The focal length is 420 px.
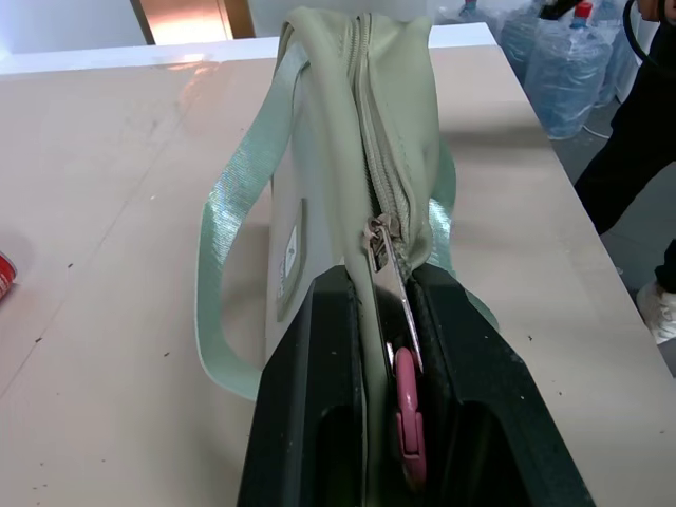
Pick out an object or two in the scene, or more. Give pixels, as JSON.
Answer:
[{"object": "pink ring", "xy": [406, 406]}]

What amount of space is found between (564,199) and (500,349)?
0.997 feet

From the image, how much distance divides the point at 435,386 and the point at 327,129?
6.7 cm

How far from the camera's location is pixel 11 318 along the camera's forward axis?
28.5 centimetres

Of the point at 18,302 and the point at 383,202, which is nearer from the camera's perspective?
the point at 383,202

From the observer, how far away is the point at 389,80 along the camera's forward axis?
11.4 centimetres

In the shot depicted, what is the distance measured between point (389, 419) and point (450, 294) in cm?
2.3

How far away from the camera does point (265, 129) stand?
17.0cm

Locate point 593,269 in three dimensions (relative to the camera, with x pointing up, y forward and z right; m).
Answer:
(-0.011, 0.271, 0.167)

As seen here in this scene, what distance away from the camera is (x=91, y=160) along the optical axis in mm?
422

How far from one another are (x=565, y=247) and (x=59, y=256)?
1.240 feet

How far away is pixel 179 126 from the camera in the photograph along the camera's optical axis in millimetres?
457

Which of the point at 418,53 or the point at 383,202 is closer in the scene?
the point at 383,202

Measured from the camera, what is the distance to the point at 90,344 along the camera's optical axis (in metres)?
0.27

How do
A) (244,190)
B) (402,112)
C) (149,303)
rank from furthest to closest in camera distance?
(149,303) > (244,190) > (402,112)

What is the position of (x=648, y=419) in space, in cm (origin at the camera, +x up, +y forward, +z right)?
(-8.2, 20.1, 15.1)

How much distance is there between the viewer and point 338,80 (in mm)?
110

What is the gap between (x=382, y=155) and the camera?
3.67 inches
